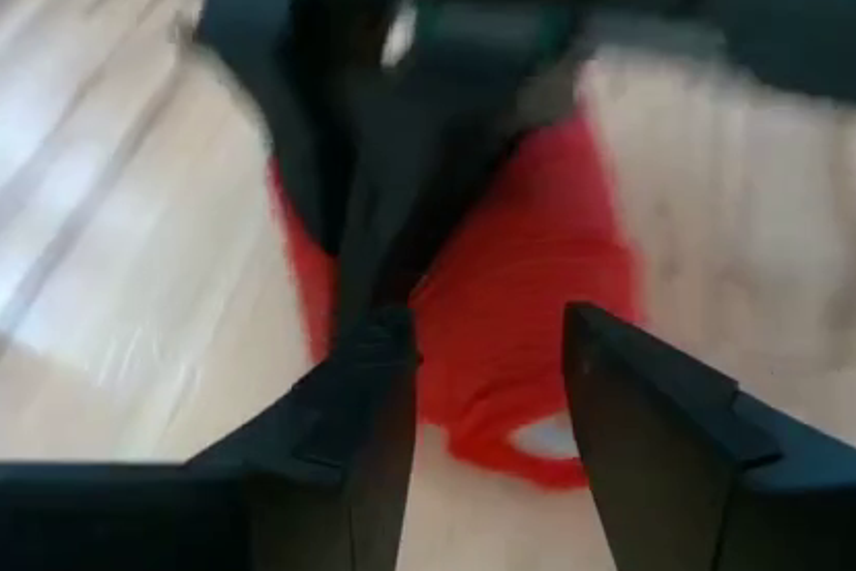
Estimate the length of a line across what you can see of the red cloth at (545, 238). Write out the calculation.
True span ≈ 8.5 cm
Edges: (475, 462), (584, 117)
Apparent span = √((584 − 475)² + (462 − 117)²) = 362 px
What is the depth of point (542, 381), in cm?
13.2
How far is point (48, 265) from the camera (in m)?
0.242
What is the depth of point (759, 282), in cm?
16.8
